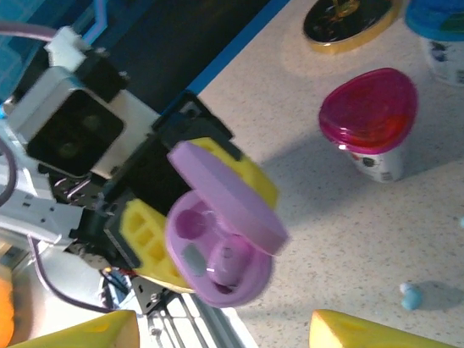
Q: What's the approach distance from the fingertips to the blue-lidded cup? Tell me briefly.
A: 30.9 centimeters along the approach axis.
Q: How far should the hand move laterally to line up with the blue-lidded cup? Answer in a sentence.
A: I'd say 23.2 centimeters right.
